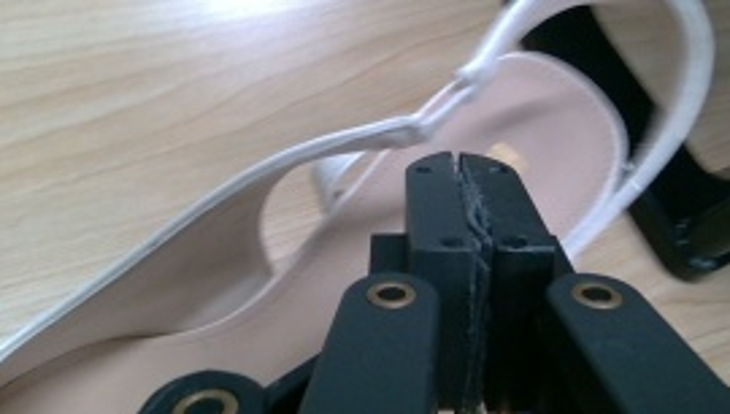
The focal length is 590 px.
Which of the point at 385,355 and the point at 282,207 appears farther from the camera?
the point at 282,207

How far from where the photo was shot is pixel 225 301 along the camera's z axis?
176mm

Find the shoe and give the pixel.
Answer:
[271,288]

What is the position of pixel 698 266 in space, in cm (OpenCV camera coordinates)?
(12.4, 2.2, 21.1)

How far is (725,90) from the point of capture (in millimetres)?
277

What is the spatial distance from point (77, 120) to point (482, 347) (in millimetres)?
162

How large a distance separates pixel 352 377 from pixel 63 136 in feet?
0.54

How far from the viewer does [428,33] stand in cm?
24.8

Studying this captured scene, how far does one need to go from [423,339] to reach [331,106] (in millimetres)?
162

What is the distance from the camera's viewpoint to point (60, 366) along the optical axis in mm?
157

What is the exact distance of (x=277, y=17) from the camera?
0.766 feet

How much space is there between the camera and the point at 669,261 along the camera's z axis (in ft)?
0.71

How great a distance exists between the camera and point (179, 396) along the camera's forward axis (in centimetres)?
6.2

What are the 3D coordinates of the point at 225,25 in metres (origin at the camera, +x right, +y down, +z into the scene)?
(-0.053, -0.069, 0.226)

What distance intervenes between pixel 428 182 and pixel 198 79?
5.27 inches

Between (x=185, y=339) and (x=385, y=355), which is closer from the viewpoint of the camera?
(x=385, y=355)

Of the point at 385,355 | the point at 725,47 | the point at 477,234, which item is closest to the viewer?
the point at 385,355

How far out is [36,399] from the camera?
0.497ft
